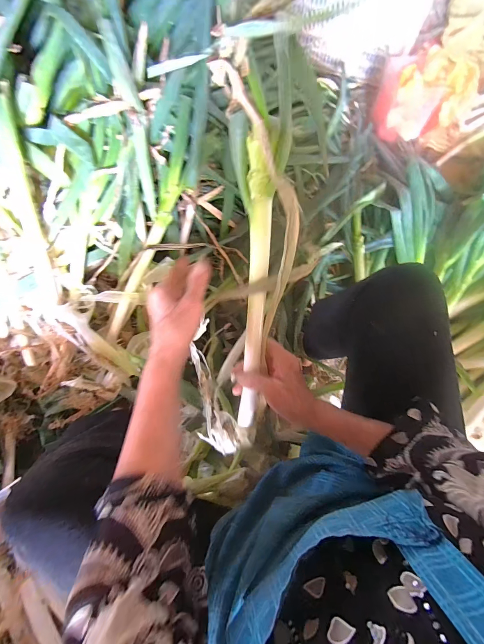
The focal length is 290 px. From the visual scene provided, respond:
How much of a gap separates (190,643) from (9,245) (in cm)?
70.8

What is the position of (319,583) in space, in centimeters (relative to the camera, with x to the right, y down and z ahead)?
(5.8, 19.6, 21.5)

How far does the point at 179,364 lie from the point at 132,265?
0.393m

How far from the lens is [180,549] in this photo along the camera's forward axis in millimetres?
260

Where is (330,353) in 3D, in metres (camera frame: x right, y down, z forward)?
(0.175, 0.063, 0.571)

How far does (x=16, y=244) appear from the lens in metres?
0.592

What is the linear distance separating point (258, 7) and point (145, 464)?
46.1 centimetres

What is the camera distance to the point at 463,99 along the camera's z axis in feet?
2.771

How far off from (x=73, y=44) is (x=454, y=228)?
0.966 meters

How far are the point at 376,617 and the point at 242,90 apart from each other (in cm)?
47.6

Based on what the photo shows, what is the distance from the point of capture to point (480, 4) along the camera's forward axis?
39.94 inches

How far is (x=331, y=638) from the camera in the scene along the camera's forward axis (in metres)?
0.181

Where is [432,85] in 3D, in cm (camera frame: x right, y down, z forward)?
(54.4, -67.7, 82.2)

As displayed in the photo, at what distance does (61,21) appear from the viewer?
0.498 m

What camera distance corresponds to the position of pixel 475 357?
73.4 cm

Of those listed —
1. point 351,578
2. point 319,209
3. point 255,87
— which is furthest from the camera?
point 319,209

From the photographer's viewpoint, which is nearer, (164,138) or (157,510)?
(157,510)

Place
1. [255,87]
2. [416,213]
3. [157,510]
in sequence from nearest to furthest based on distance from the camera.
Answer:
1. [157,510]
2. [255,87]
3. [416,213]

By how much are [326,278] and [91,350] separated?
62.4 centimetres

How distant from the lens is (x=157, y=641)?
0.198 metres

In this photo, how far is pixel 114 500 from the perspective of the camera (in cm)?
24.8

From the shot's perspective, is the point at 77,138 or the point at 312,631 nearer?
the point at 312,631

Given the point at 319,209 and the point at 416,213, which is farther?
the point at 319,209
